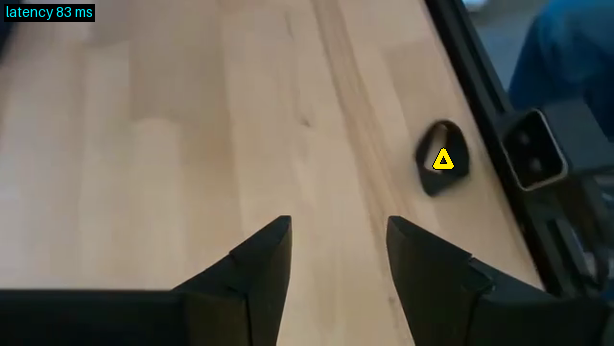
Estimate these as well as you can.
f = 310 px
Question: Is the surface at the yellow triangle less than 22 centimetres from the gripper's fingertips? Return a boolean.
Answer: True

